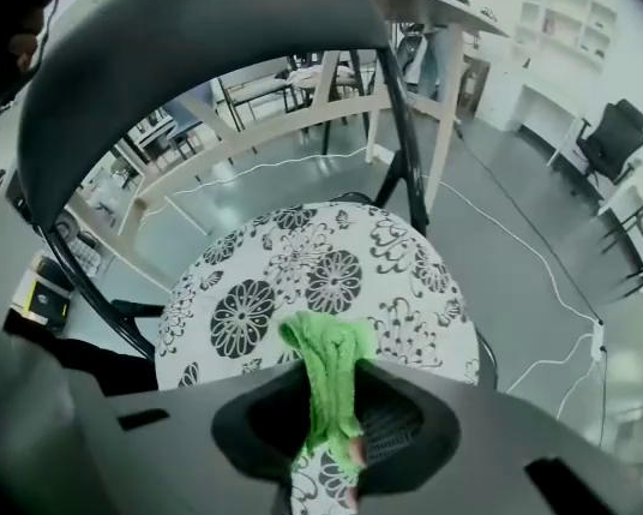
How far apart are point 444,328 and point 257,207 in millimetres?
989

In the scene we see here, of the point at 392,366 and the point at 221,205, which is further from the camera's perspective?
the point at 221,205

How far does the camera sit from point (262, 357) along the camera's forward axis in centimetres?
18.7

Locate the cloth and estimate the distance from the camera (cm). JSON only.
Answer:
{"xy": [329, 357], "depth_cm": 9.2}

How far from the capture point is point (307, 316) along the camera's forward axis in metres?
0.103

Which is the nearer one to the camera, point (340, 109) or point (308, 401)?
point (308, 401)

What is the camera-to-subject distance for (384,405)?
0.065 metres

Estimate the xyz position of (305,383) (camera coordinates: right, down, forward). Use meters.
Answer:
(-0.010, 0.067, 0.083)

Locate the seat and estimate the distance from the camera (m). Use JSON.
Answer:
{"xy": [317, 268], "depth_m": 0.231}

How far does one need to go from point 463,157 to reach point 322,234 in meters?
1.344

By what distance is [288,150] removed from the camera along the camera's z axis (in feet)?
3.973

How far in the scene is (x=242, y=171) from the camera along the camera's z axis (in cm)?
117.6

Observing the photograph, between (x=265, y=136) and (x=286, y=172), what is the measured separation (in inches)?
23.79

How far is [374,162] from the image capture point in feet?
3.277

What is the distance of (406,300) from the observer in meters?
0.181

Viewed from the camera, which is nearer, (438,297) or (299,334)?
(299,334)

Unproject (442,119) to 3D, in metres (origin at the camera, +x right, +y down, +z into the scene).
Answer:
(0.384, -0.470, 0.448)

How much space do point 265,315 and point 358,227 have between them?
164 mm

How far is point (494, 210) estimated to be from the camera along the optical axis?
0.701m

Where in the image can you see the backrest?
(185, 52)
